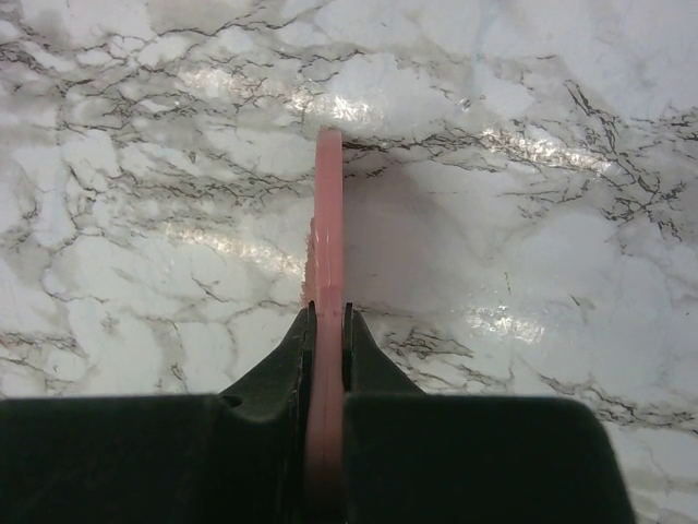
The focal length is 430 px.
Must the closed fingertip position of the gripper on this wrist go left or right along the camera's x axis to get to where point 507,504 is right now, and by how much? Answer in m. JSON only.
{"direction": "right", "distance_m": 0.016}

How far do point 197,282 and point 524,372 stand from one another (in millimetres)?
212

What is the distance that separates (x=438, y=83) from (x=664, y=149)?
116 millimetres

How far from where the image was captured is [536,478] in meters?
0.03

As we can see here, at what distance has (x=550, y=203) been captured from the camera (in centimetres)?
22.6

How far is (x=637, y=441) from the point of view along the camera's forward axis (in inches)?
9.65

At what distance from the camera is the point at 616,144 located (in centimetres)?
21.2

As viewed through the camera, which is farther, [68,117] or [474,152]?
[68,117]

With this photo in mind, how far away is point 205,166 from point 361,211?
10.1cm

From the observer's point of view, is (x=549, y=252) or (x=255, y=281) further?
(x=255, y=281)

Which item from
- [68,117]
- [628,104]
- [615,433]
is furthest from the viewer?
[68,117]

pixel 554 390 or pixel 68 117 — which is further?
pixel 68 117

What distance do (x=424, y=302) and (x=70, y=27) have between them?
10.81 inches

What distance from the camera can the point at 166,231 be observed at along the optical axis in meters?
0.28

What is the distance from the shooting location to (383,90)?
23.0 centimetres

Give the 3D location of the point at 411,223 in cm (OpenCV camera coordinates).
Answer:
(3.4, -2.3, 24.4)

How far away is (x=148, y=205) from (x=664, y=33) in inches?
11.73

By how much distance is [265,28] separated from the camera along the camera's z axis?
0.24m

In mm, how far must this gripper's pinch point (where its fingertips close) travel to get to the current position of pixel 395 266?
109

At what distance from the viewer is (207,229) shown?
273mm

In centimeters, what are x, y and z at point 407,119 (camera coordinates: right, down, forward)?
(3.0, -7.8, 23.1)

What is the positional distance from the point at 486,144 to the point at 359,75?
0.08 metres

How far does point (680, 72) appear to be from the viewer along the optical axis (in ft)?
0.66

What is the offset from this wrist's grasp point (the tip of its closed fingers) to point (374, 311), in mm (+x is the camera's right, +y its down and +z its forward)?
(20, 9, 113)

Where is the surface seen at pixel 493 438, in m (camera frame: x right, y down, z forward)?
(0.010, 0.013, 0.031)

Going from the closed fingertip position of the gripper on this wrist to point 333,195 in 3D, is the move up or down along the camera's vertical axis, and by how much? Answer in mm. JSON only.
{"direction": "up", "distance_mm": 43}

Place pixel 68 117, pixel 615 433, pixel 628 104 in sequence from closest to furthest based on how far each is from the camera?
pixel 628 104 → pixel 615 433 → pixel 68 117
